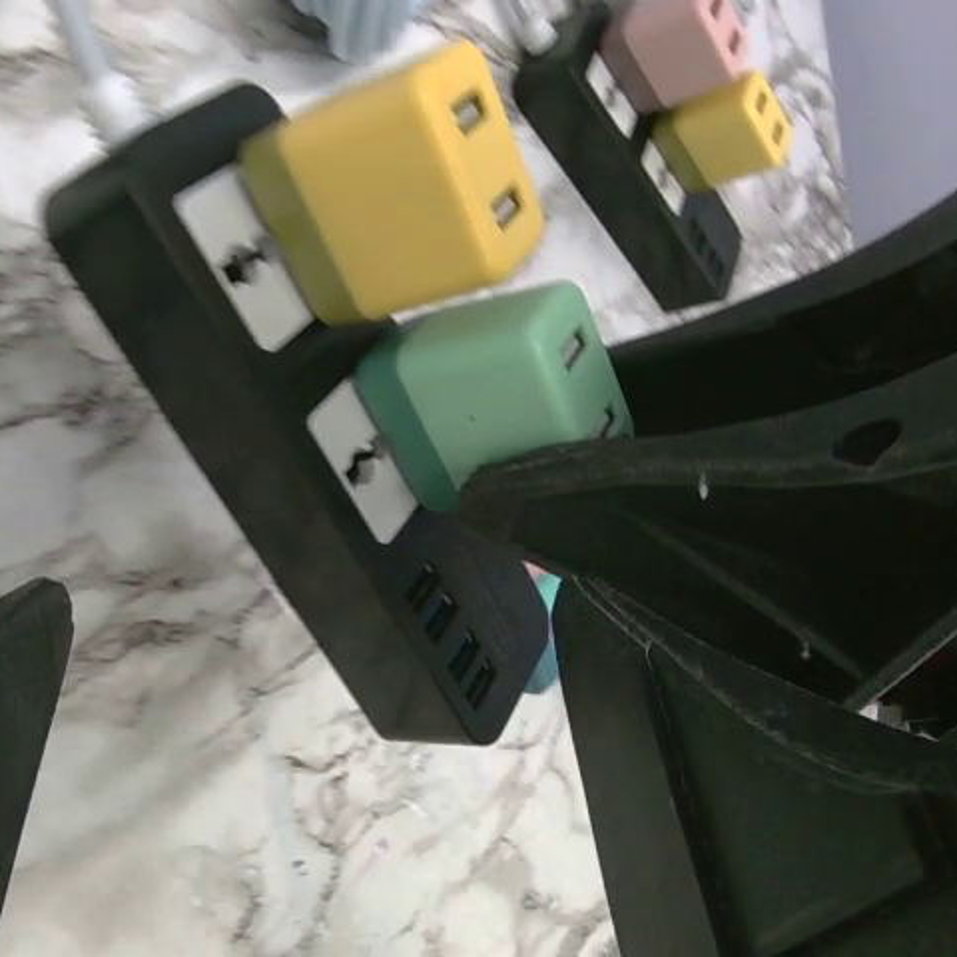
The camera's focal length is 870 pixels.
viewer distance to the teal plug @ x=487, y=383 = 16.7cm.
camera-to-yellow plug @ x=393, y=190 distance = 15.3cm.
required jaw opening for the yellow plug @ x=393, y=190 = 4.9cm.
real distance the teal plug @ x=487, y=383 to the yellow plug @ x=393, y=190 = 4.0cm.
